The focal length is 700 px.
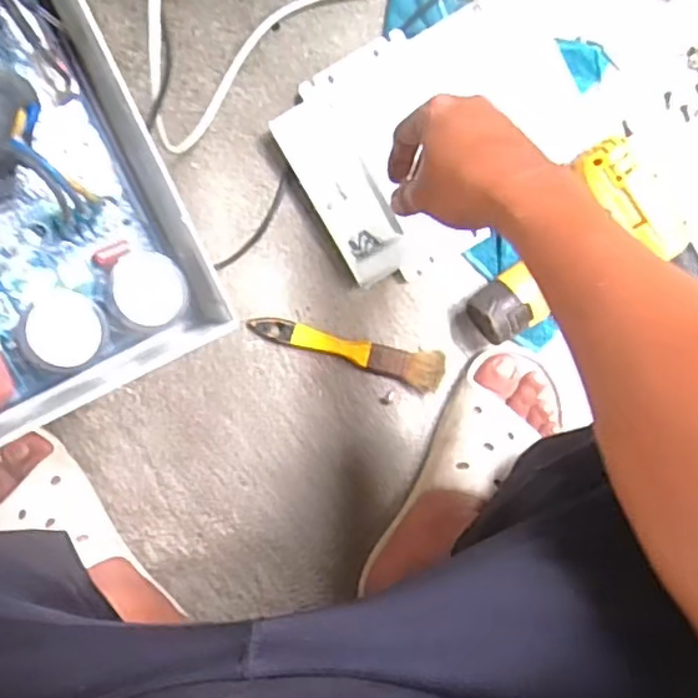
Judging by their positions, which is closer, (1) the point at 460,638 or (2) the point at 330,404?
(1) the point at 460,638

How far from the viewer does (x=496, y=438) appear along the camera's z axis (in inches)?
23.05

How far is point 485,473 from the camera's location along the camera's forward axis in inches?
22.08

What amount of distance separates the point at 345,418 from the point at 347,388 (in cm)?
2.7

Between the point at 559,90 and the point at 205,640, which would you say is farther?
the point at 559,90

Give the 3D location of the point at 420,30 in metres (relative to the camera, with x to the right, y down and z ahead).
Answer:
(0.060, -0.268, 0.592)

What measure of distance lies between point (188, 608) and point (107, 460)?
0.148 metres

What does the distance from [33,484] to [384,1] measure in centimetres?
49.7

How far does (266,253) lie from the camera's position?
605mm

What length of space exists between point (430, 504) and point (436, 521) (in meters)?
0.019

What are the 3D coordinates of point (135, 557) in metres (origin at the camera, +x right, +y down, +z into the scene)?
(-0.179, 0.175, 0.589)

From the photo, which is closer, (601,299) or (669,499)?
(669,499)

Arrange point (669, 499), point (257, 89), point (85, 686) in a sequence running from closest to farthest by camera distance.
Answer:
1. point (669, 499)
2. point (85, 686)
3. point (257, 89)

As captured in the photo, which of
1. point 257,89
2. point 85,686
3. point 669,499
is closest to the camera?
point 669,499

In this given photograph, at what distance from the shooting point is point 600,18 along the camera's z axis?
24.77 inches

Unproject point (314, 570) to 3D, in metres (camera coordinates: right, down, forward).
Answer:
(-0.031, 0.197, 0.628)

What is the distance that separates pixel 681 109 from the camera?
64.2 cm

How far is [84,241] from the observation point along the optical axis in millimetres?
324

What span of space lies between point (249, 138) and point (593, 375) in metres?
0.393

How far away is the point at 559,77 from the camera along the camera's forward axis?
60.8cm

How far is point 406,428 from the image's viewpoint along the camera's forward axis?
0.632 m

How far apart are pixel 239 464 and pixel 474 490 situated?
202mm

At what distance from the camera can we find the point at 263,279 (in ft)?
1.979
